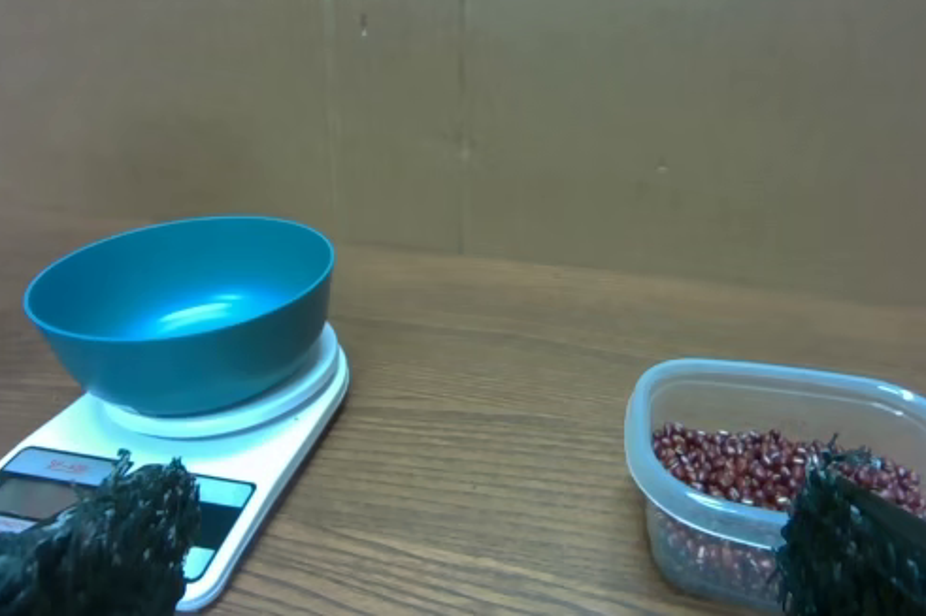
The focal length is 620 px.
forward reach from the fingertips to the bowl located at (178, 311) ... 30 cm.
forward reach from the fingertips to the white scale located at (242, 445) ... 20 cm.
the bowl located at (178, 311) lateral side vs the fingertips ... Left.
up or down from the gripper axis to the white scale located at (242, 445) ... Down.
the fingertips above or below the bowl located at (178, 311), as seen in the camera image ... Below.
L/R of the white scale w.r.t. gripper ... Left.
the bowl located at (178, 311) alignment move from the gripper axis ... Left 23 cm; down 13 cm.
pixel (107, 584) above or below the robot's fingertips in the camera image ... Below.
